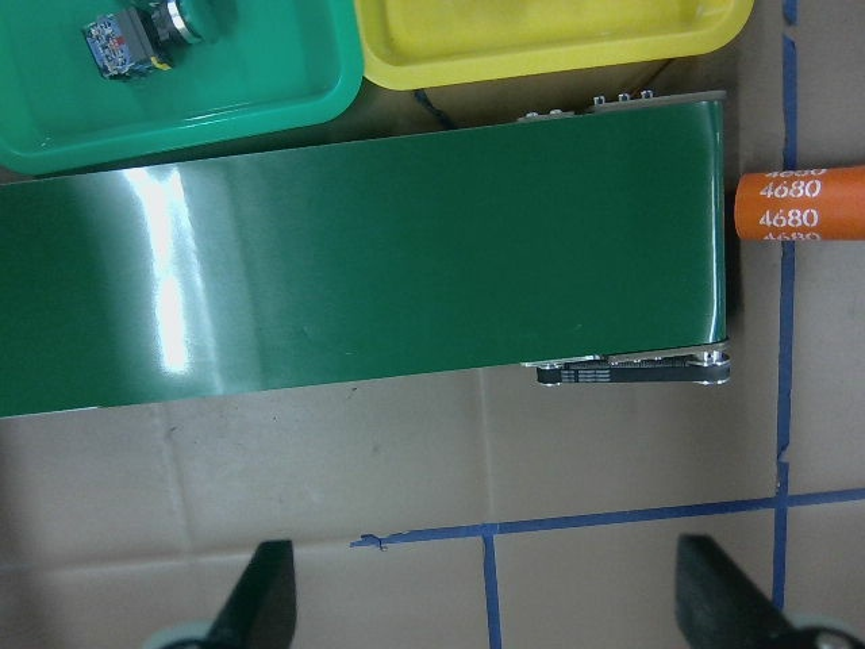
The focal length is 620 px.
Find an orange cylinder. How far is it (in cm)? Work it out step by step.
Position in the image: (806, 203)
Edges: (800, 171), (800, 239)
Size in pixels = 239 − 171 = 68 px
Physical size ≈ 4.5 cm
Distance from the camera = focal length × physical size ÷ size in pixels = 620 × 4.5 ÷ 68 = 41.0 cm
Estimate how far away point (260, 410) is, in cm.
48.6
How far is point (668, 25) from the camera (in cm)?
42.3
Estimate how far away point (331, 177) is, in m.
0.376
